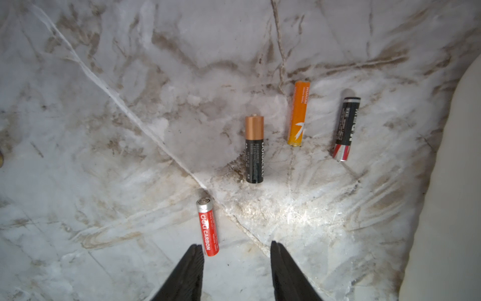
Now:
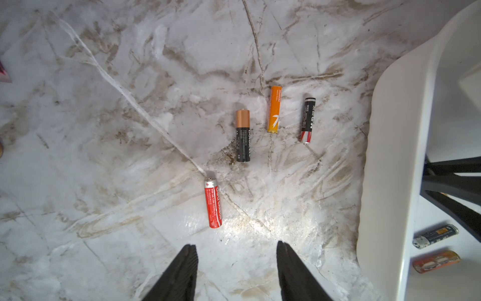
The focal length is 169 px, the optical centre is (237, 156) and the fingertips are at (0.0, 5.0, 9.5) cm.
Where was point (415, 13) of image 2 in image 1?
out of view
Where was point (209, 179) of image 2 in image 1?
[204, 202]
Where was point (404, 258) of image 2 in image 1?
out of view
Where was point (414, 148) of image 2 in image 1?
out of view
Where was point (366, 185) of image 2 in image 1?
[424, 218]
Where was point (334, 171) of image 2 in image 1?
[378, 196]
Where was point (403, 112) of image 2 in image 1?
out of view
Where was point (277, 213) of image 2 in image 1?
[296, 242]
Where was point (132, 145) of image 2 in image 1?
[126, 156]
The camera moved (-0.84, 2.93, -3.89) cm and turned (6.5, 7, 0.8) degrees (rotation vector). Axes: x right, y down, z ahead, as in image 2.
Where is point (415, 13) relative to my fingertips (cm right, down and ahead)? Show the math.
Match in image 1: out of view, so can't triangulate
Depth: about 17.0 cm
Right of the camera: about 17.9 cm
Down from the camera: about -13.5 cm
Offset = (right, down, depth) - fingertips = (17.9, -13.5, 17.0) - (0.0, 5.0, 9.5) = (17.9, -18.5, 7.5) cm
Is that point where the fingertips would close? no
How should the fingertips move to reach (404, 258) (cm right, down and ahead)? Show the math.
Match in image 1: out of view, so can't triangulate
Depth: about 12.5 cm
Right of the camera: about 12.4 cm
Down from the camera: about 7.0 cm
Offset = (right, down, depth) - fingertips = (12.4, 7.0, 12.5) - (0.0, 5.0, 9.5) = (12.4, 2.0, 3.0) cm
Is that point where the fingertips would close? no
